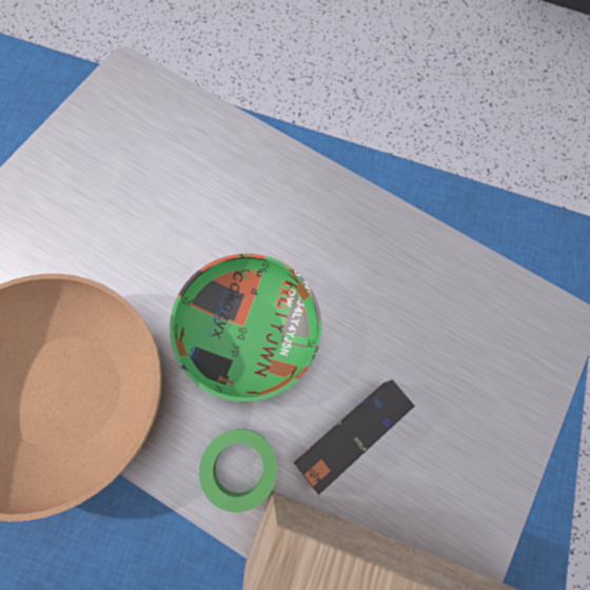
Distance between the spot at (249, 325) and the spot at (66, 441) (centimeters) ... 14.2
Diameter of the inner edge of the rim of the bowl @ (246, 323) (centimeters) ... 9.8
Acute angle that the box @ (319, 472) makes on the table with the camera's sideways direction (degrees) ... 39
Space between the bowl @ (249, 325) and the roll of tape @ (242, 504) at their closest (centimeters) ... 1.8
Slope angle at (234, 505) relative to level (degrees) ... 0
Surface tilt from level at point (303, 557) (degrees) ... 0
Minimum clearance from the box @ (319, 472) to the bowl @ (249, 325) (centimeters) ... 4.0
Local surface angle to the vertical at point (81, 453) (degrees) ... 64
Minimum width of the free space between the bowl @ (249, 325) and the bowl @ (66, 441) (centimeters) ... 0.9
